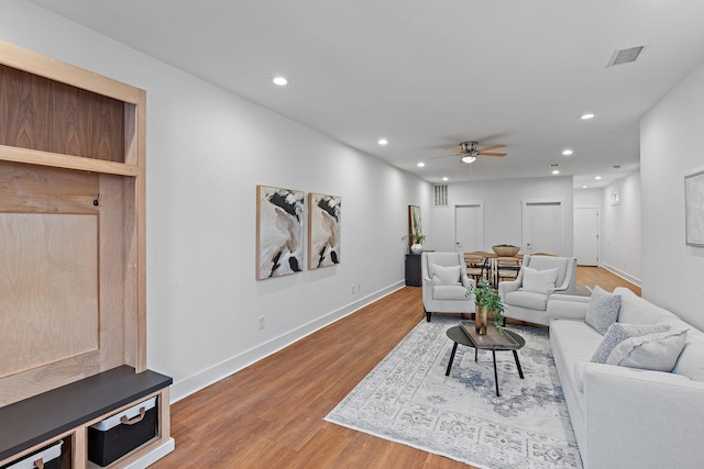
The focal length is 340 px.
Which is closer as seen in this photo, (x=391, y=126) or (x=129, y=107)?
(x=129, y=107)

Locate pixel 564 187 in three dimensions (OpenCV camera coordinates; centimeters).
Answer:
(524, -116, 848)

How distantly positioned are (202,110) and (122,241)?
134 cm

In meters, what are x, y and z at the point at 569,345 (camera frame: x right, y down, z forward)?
(1.82, 0.93, 2.88)

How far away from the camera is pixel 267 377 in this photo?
3223mm

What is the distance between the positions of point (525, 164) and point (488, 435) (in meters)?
5.85

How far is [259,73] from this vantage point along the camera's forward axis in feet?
9.30

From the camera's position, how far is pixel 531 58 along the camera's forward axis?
2.54 meters

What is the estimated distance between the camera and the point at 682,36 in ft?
7.30

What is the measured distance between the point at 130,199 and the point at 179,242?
24.5 inches

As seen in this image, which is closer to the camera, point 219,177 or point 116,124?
point 116,124

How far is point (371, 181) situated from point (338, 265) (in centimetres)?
183

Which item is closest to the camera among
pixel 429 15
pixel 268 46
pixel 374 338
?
pixel 429 15

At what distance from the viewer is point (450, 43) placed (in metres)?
2.32

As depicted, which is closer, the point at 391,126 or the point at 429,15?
the point at 429,15

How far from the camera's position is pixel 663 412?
1.70 meters

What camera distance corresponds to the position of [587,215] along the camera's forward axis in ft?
36.0

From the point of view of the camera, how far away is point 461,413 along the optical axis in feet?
8.51

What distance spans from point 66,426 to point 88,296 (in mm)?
786

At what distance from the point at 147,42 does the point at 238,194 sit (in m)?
1.40

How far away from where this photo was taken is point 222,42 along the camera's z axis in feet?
7.72

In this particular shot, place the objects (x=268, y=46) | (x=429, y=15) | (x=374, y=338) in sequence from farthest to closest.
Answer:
(x=374, y=338) → (x=268, y=46) → (x=429, y=15)

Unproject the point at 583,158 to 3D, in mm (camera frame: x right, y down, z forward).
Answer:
(4161, -1364, 6191)
